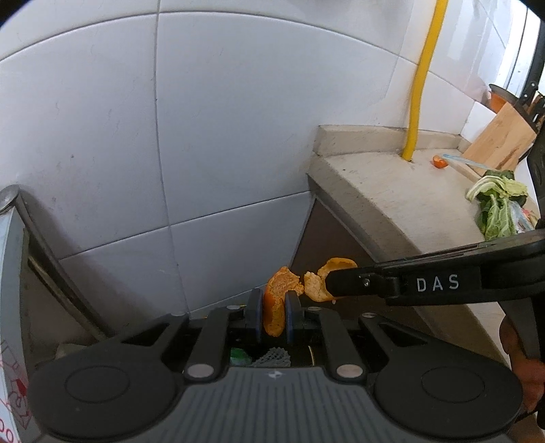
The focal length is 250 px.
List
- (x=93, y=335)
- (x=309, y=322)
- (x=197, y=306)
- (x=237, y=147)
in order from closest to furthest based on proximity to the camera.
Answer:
(x=309, y=322) → (x=237, y=147) → (x=93, y=335) → (x=197, y=306)

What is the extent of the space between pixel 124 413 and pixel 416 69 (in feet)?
1.57

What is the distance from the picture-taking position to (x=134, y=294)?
35.1 cm

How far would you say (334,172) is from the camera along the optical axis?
30.6 centimetres

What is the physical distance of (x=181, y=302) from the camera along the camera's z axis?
43.6 centimetres

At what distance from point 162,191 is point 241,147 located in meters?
0.10

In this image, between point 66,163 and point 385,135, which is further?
point 385,135

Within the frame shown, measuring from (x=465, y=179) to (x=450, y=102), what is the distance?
0.19 meters

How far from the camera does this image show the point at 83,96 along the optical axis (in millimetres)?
142

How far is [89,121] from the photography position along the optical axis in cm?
16.1

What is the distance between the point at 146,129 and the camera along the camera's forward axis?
200 millimetres

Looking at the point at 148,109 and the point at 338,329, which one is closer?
the point at 338,329

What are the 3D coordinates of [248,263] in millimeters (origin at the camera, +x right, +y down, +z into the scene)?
(-40, 50, 451)

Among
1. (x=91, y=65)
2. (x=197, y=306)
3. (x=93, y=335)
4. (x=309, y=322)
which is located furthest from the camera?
(x=197, y=306)

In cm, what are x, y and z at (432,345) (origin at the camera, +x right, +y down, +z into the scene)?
(5.1, 3.5, 6.4)

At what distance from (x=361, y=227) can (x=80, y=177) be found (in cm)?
31.3

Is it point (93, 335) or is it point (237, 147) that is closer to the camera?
point (237, 147)

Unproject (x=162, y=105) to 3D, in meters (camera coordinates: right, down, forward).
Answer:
(-0.097, -0.117, 0.191)

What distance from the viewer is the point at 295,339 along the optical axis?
9.3 cm

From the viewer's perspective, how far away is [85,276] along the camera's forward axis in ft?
0.89

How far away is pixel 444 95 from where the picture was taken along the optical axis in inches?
14.96

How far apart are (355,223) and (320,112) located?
14.9 cm

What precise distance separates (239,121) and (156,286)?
27.7cm
